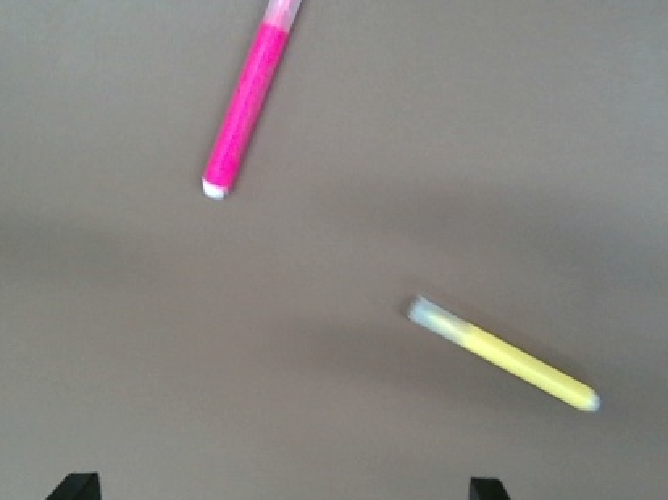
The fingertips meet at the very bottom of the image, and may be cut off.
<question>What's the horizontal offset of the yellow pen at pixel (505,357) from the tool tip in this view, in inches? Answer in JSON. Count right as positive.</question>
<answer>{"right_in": 4.7}</answer>
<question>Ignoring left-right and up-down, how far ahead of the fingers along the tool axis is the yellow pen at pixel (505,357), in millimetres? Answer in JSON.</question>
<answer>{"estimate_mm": 222}</answer>
